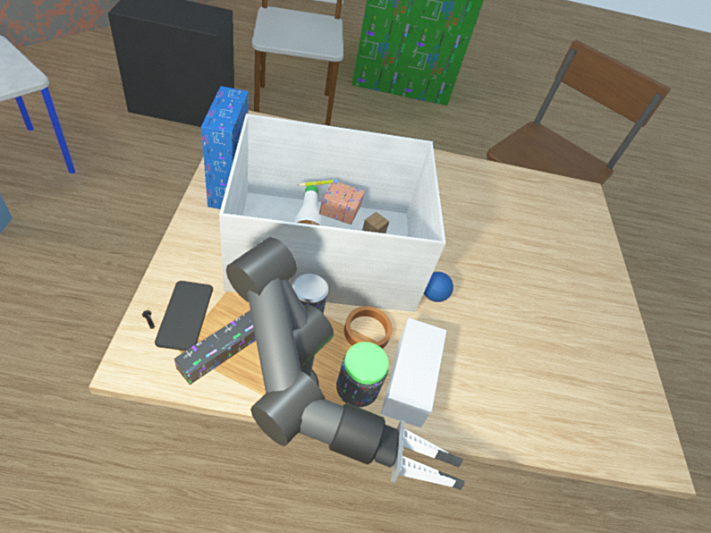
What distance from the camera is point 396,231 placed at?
4.017 ft

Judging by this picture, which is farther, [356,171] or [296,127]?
[356,171]

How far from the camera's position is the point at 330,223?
3.954 ft

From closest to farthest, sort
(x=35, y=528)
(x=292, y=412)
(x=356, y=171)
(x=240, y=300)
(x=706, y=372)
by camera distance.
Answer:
1. (x=292, y=412)
2. (x=240, y=300)
3. (x=356, y=171)
4. (x=35, y=528)
5. (x=706, y=372)

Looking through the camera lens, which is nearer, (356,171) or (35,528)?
(356,171)

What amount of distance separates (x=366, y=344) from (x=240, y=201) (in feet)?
1.431

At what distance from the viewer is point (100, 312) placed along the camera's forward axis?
1.892 meters

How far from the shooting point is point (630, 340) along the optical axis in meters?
1.133

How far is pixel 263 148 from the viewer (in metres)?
1.123

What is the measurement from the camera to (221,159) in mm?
1066

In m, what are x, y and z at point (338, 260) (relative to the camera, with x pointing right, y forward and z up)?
(-0.032, 0.958, 0.011)

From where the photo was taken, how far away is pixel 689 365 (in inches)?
86.37

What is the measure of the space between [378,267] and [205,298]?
1.146 feet

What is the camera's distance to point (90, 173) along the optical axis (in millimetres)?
2331

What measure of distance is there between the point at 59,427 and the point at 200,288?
0.980 m

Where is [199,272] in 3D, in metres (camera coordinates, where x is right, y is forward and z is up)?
(-0.323, 1.057, -0.012)

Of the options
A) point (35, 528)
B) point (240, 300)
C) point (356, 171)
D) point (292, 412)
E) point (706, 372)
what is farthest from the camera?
point (706, 372)

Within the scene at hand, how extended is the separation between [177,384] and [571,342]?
0.808m

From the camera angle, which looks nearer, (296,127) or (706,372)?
(296,127)

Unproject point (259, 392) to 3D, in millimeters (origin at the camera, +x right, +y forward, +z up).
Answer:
(-172, 913, -225)

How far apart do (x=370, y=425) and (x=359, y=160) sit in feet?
2.145

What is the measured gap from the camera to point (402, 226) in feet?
4.061

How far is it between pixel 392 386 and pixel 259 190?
0.592m
